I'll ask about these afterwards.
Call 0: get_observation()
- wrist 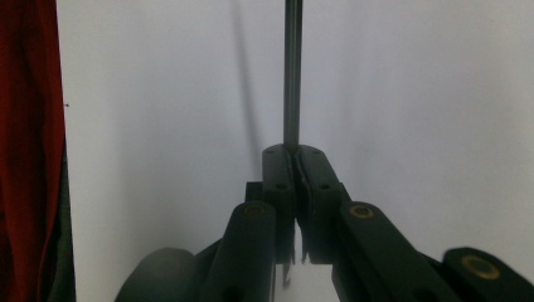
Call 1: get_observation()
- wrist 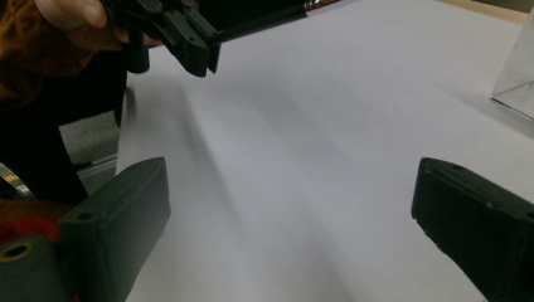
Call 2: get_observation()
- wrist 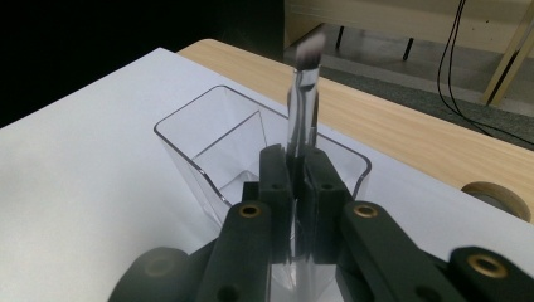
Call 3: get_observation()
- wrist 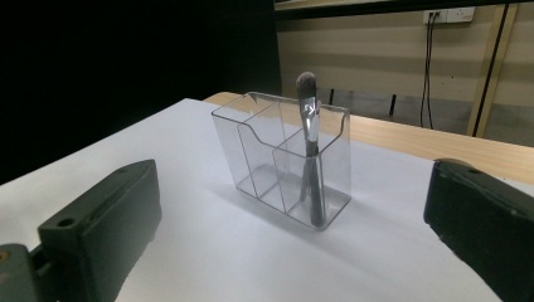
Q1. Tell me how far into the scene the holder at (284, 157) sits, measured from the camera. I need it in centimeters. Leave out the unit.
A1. 22.9

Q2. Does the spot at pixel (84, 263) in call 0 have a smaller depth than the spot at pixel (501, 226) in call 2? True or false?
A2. true

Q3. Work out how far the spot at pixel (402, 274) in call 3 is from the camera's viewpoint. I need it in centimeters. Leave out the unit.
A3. 20.5

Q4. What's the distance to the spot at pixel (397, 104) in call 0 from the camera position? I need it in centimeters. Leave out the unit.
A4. 16.6

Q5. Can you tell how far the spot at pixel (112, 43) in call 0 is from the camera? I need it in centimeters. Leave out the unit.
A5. 16.7

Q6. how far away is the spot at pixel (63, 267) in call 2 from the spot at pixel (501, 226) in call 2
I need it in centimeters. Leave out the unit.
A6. 34.9

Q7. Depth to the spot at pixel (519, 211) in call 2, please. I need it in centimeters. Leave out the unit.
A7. 22.8

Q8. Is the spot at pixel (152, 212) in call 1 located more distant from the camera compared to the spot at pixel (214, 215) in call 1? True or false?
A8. false

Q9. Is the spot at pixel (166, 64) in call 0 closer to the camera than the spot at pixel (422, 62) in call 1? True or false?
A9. true

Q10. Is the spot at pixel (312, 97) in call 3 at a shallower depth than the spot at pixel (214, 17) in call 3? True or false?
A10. true

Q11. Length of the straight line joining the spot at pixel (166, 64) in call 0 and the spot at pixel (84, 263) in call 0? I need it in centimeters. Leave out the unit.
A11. 12.8

